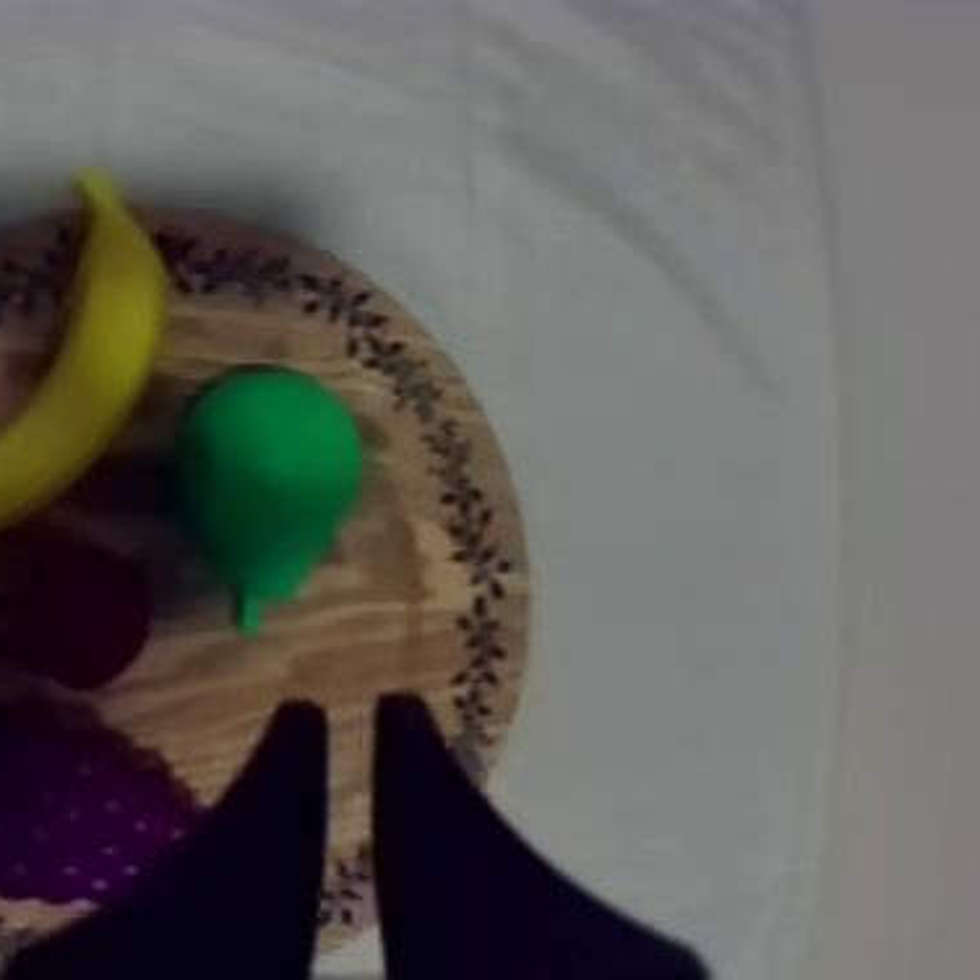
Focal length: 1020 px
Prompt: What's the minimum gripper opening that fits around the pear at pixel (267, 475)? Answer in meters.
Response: It measures about 0.066 m.

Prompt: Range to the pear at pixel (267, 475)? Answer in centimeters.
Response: Estimated at 33.6 cm.

